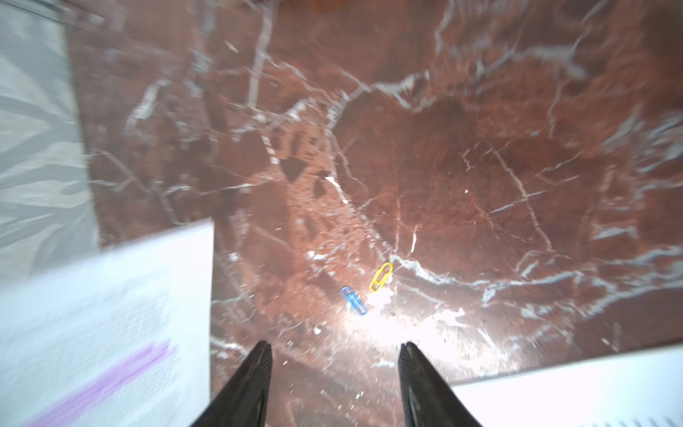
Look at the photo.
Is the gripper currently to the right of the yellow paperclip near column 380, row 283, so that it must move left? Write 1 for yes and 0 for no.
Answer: 0
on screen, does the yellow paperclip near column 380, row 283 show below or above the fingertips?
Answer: above
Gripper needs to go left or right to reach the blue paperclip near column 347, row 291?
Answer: right
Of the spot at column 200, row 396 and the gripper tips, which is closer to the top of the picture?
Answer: the gripper tips
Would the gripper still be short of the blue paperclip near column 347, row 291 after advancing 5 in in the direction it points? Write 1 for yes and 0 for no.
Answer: 0
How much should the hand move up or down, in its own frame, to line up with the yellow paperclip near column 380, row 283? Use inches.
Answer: down: 2 in
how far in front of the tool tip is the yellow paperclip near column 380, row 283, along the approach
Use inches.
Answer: 4 in
